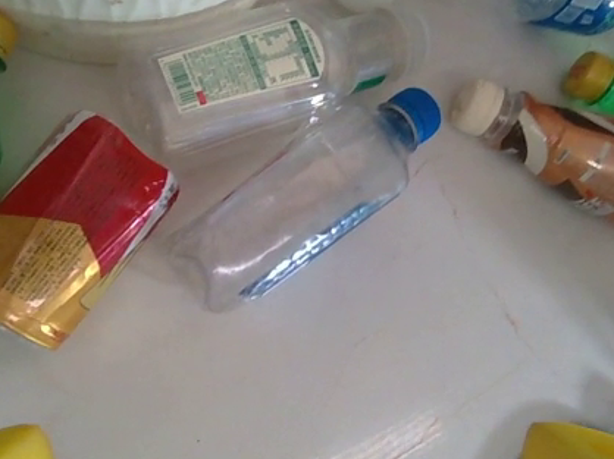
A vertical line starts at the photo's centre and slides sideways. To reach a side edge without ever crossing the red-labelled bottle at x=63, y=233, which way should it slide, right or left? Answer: Right
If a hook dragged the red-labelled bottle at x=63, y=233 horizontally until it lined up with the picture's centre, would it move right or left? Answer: Right
